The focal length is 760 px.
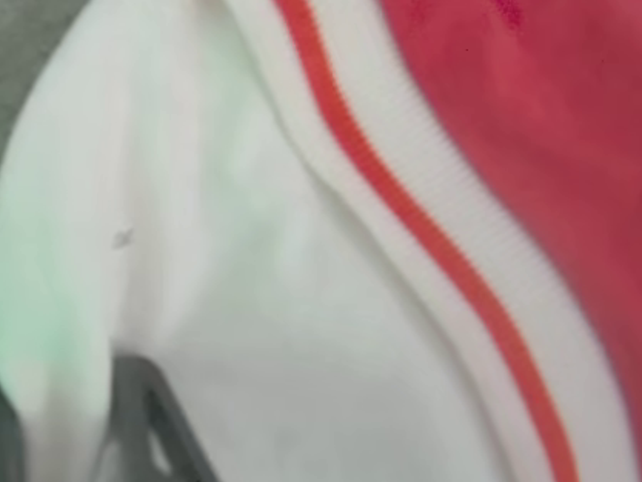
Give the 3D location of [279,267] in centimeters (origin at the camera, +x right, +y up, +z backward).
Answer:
(-0.6, -0.4, -10.3)

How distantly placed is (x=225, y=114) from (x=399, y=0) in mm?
29

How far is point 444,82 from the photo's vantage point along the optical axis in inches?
4.48

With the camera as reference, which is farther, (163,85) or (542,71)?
(542,71)

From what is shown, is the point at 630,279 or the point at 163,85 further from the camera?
the point at 630,279

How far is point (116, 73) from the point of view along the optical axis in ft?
0.304

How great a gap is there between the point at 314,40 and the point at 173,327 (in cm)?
4.2

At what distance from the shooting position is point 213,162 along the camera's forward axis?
0.100 meters

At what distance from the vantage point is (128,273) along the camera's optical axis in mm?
92

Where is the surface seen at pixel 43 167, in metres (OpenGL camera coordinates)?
(-0.033, 0.009, -0.088)

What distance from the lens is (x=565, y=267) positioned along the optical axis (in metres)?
0.118

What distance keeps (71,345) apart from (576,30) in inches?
3.37

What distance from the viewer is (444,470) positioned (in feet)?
0.365

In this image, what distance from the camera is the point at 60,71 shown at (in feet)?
0.302

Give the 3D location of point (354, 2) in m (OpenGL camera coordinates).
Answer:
(0.004, 0.032, -0.107)

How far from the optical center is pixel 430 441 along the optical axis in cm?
11.1

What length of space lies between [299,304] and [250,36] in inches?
1.40

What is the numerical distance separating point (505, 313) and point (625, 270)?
0.061ft

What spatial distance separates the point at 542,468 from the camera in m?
0.117

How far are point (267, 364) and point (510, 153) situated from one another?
0.046 metres
